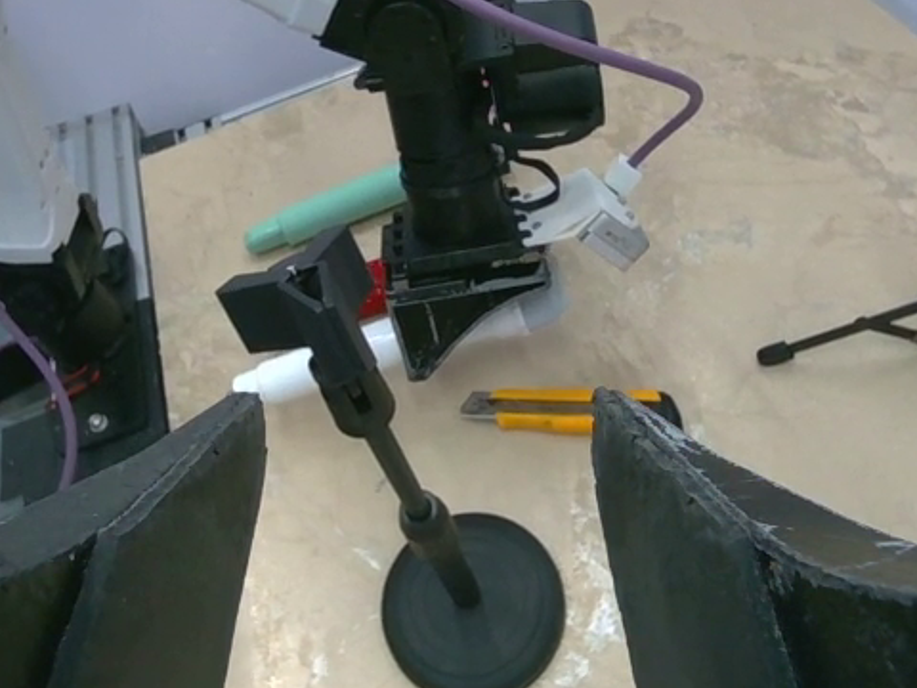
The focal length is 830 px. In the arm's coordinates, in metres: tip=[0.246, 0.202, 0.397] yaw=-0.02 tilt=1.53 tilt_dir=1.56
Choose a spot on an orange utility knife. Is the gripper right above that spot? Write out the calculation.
Orange utility knife: pixel (524, 409)
Where the gripper would land: below the picture
Offset right in the picture ≈ -0.007 m
Offset up in the picture ≈ 0.213 m
Picture right, in the arm's axes = (cos(yaw), sin(yaw)) = (cos(-0.02), sin(-0.02)) = (1.000, -0.020)
Picture up, in the arm's axes = (-sin(yaw), cos(yaw)) = (0.020, 1.000)
Move = offset right × picture right + offset up × picture up = -0.007 × (1.000, -0.020) + 0.213 × (0.020, 1.000) = (-0.003, 0.213) m
Goal = tip + move = (0.246, 0.202) + (-0.003, 0.213) = (0.243, 0.415) m
Length of the move = √((-0.003)² + 0.213²) = 0.213 m
Lined up (within 0.02 m)? 0.213 ≥ 0.02, so no
